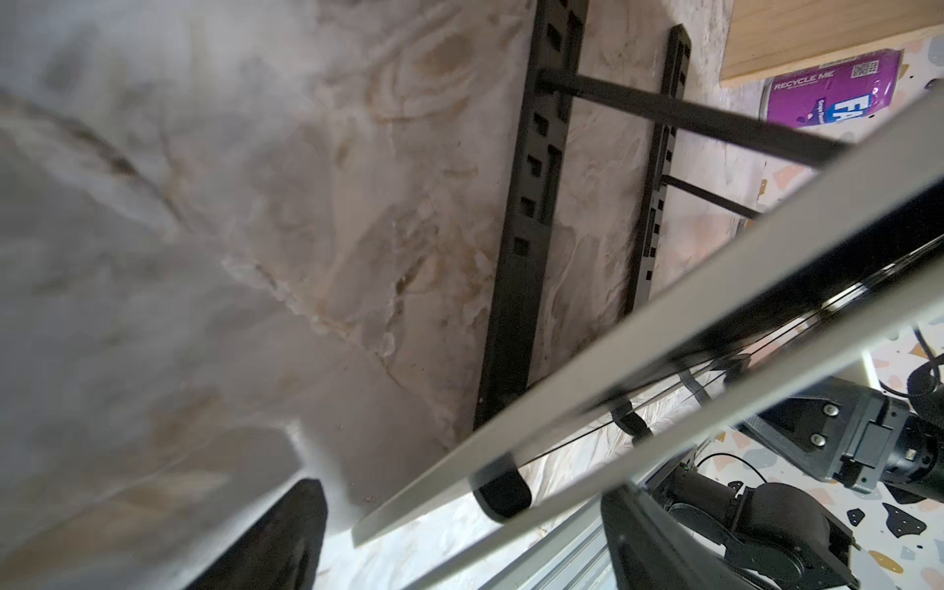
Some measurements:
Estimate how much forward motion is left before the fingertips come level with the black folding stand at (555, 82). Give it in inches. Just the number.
4.1
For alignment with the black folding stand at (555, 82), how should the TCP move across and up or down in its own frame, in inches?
1.5 to the right, 4.1 up
